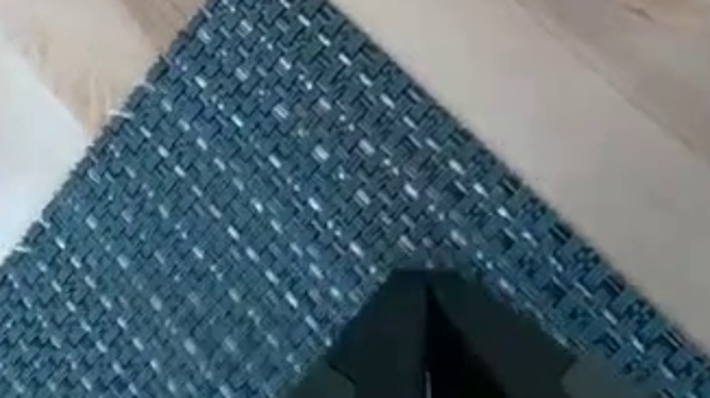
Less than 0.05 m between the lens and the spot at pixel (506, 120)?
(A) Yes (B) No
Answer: B
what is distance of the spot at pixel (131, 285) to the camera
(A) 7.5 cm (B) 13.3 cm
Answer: B
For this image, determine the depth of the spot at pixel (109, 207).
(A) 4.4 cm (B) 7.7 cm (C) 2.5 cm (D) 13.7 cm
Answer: D
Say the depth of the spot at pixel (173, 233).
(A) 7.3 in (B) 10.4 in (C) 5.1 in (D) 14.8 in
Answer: C
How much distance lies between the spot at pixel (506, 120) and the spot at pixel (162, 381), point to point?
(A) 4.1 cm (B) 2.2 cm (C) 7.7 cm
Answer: C
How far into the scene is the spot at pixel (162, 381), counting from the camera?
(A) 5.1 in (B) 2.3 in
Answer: A
